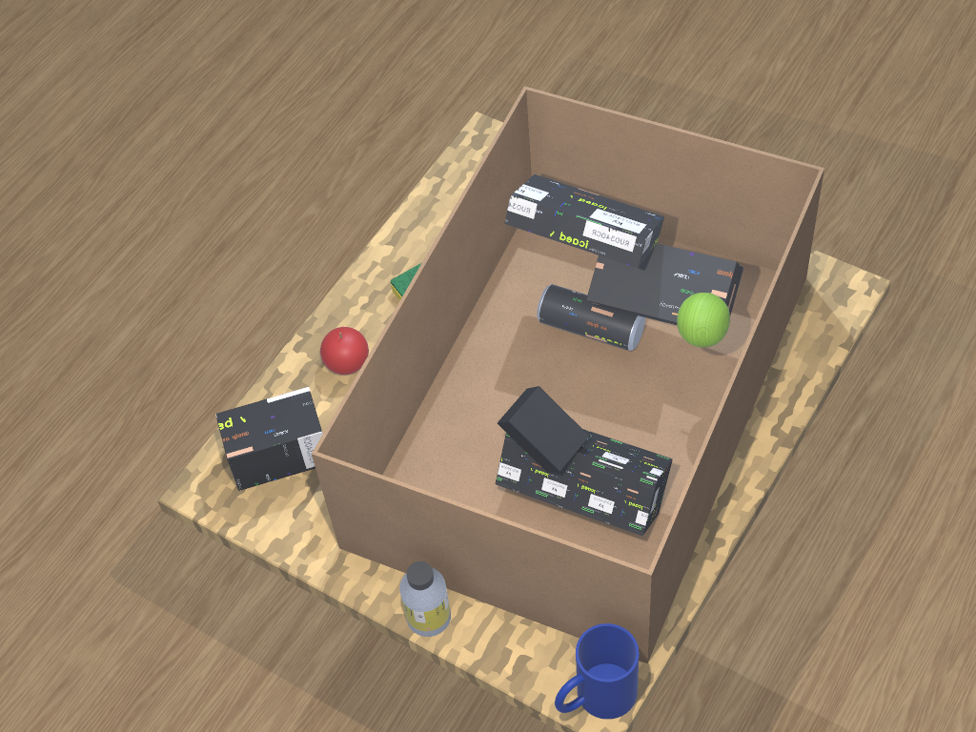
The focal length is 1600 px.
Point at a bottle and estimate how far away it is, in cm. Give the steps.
Position in the image: (425, 599)
Edges: (403, 603), (447, 594)
Apparent span = √((447 - 403)² + (603 - 594)²) = 45 px
Physical span ≈ 5.1 cm
Depth = focal length × physical span / apparent span = 1600 × 5.1 / 45 = 181.3 cm
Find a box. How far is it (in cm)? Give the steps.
Position in the image: (543, 429)
Edges: (515, 402), (571, 457)
Apparent span = √((571 - 515)² + (457 - 402)²) = 78 px
Physical span ≈ 9.3 cm
Depth = focal length × physical span / apparent span = 1600 × 9.3 / 78 = 190.8 cm
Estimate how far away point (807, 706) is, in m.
2.781
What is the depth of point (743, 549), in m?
2.963
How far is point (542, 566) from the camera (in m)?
1.748
